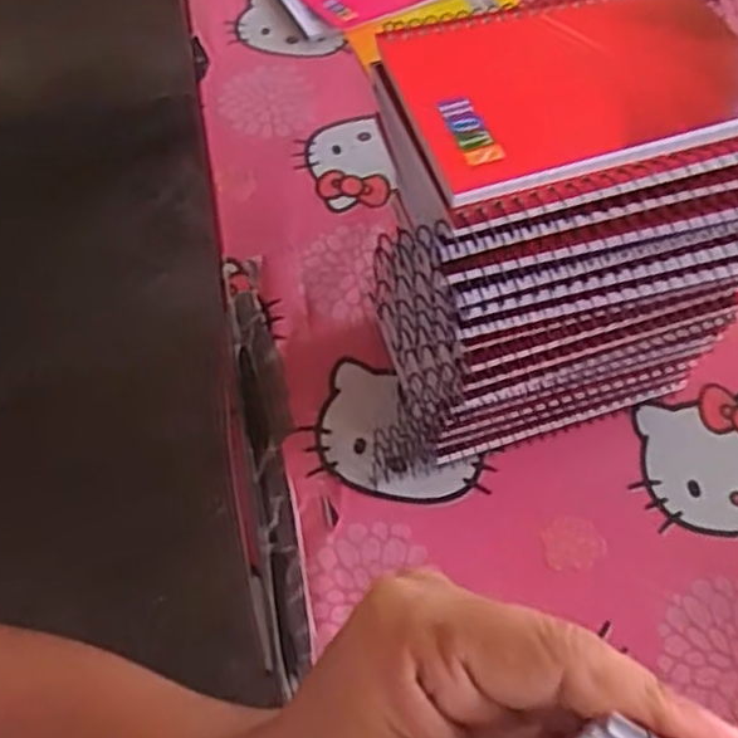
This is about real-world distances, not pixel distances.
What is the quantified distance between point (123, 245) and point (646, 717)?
1546 mm

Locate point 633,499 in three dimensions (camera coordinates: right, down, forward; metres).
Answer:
(0.122, 0.058, 0.404)

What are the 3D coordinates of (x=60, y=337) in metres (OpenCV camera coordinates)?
(-0.591, -0.071, 1.703)

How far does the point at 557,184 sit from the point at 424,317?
6.9cm

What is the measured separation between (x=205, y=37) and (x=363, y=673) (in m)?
0.485

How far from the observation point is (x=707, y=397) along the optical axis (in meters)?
0.427

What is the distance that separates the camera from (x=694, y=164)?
27.9cm

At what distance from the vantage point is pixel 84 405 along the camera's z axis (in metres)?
1.747

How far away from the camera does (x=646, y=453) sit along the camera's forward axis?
413mm

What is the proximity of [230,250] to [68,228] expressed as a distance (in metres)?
1.285

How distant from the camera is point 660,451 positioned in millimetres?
414

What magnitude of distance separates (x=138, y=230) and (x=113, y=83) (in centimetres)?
35.1

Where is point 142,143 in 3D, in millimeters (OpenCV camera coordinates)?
(-461, -466, 1734)

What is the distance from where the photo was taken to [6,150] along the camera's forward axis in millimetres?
1664

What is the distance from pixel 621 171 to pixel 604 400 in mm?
155

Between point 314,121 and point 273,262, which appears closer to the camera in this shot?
point 273,262

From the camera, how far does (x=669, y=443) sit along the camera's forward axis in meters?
0.416

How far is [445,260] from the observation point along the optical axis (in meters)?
0.280

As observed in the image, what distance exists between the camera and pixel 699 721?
0.184 metres
